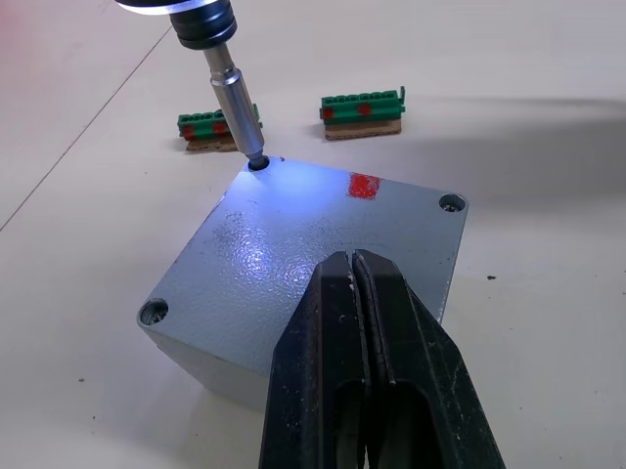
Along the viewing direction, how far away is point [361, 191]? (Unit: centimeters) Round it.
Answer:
13
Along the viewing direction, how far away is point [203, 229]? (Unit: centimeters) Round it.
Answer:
12
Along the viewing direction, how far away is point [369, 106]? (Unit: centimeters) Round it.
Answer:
22
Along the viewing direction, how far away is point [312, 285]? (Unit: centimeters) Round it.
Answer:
9
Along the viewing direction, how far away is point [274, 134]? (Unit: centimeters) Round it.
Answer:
24
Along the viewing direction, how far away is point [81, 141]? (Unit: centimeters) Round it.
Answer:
26
